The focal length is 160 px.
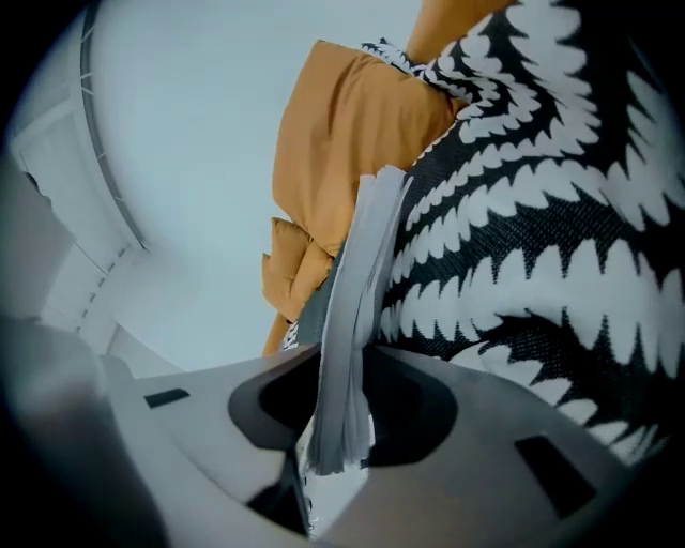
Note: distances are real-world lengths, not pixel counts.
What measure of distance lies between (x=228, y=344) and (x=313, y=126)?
220.0 cm

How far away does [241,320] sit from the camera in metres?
1.590

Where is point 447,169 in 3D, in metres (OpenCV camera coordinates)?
(0.118, -0.113, 0.151)

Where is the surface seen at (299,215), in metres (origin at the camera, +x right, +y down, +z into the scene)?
(-0.156, -0.178, 0.524)

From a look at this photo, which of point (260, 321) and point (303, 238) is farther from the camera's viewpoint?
point (260, 321)

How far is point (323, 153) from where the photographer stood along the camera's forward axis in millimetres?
325

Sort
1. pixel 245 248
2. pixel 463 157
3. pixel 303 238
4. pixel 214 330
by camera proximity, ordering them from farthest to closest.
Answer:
pixel 214 330
pixel 245 248
pixel 303 238
pixel 463 157

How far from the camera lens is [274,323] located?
1278 millimetres

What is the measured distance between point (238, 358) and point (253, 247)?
1447 mm

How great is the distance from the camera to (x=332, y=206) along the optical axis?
396 mm

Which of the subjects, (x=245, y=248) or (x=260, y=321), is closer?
(x=245, y=248)

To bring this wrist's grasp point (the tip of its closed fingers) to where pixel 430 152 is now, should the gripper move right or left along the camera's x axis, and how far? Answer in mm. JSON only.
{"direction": "right", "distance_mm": 136}

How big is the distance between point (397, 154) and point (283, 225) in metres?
0.503

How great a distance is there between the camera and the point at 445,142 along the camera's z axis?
0.542 feet

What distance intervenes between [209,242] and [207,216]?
29.0 cm

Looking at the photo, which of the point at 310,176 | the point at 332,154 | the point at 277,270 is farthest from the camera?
the point at 277,270

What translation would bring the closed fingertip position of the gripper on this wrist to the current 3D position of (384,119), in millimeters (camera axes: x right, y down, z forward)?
(75, -311, 111)

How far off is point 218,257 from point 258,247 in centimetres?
51.6

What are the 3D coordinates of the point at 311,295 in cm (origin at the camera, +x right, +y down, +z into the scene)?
(-16.1, 13.5, 76.7)

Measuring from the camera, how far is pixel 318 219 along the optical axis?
0.454 m

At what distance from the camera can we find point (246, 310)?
156.4 cm

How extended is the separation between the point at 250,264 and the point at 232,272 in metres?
0.298

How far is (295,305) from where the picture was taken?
0.945 m

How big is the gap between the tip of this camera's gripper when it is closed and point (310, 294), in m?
0.692

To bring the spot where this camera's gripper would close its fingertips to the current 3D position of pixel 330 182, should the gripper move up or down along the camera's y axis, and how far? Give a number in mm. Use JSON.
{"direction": "up", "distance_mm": 257}

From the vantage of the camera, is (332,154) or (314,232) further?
(314,232)

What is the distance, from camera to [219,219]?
0.878 m
